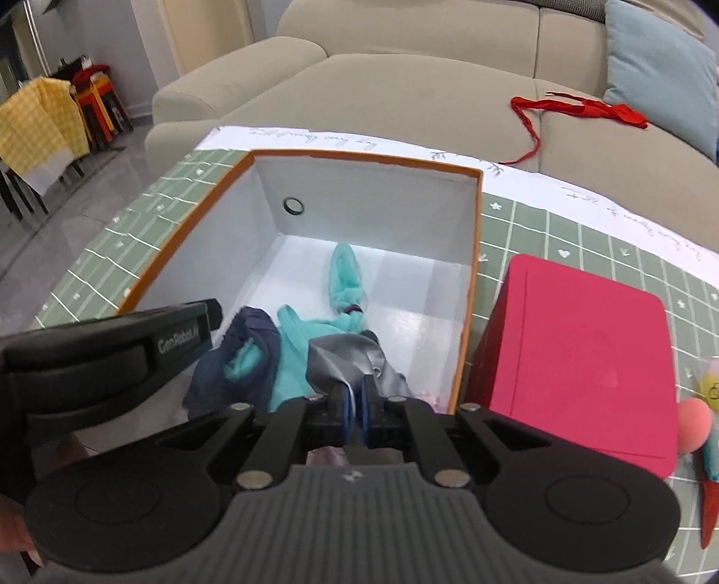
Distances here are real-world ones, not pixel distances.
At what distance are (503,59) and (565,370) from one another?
41.80 inches

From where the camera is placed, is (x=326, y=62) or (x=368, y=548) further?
(x=326, y=62)

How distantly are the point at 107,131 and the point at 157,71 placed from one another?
601 millimetres

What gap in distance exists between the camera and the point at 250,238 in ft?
1.047

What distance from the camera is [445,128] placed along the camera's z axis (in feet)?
1.681

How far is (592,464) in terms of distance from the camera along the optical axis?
5.6 cm

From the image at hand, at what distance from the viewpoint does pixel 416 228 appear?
11.90 inches

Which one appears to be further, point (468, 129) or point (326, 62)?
point (326, 62)

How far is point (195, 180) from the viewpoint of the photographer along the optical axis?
47.8cm

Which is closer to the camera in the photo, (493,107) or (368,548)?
(368,548)

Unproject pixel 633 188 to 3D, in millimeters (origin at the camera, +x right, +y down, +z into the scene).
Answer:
(473, -195, 398)

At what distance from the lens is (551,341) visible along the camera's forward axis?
0.144 m

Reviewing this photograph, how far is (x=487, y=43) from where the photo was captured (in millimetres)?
746

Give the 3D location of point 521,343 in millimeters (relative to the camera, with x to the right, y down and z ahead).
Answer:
(79, 19, 145)

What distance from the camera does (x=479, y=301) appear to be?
11.72 inches

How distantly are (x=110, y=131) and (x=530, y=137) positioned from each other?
263.0cm

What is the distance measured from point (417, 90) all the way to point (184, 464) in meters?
0.772
